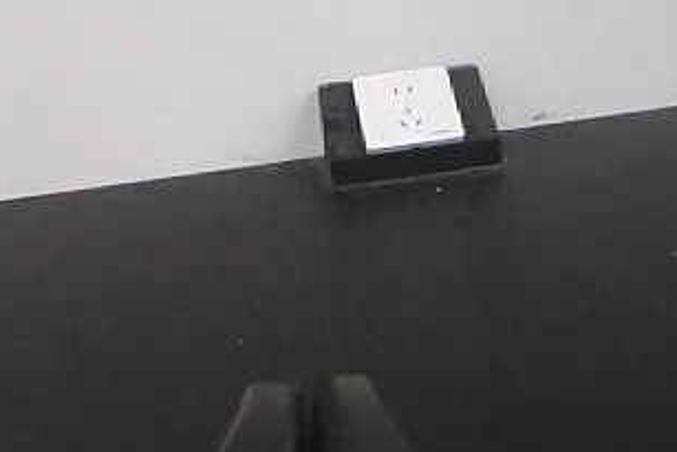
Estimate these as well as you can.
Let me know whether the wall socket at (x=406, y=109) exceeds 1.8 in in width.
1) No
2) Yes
2)
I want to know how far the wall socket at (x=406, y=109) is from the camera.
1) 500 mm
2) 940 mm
2)
